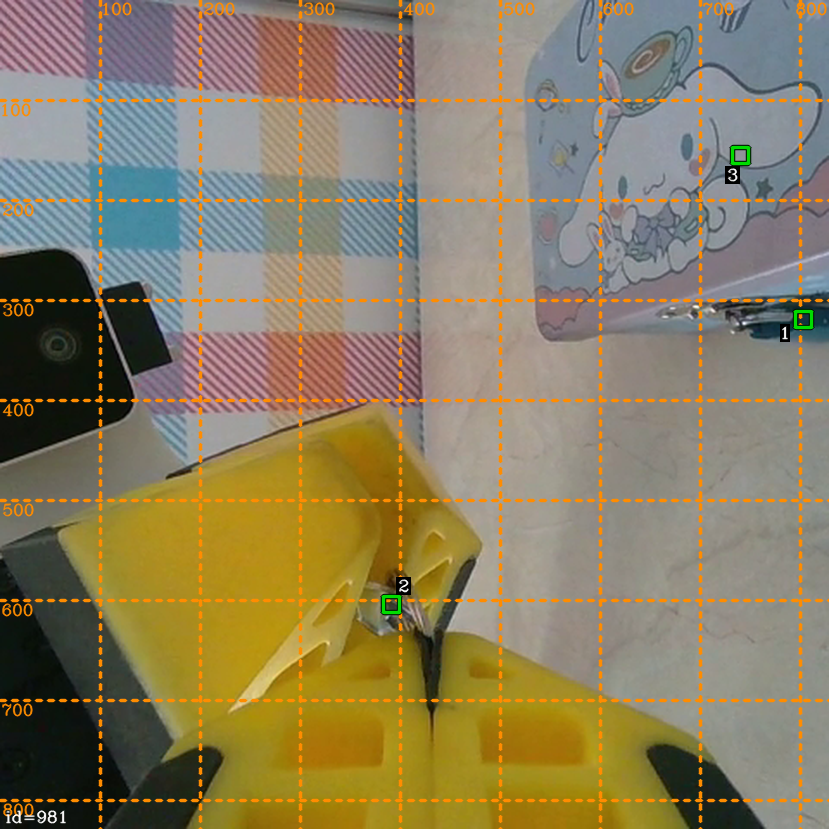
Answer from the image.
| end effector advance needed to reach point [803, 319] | 0.154 m |
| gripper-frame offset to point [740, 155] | right 0.087 m; up 0.055 m; forward 0.132 m |
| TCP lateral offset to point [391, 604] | left 0.006 m |
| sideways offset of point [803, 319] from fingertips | right 0.129 m |
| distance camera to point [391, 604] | 0.096 m |
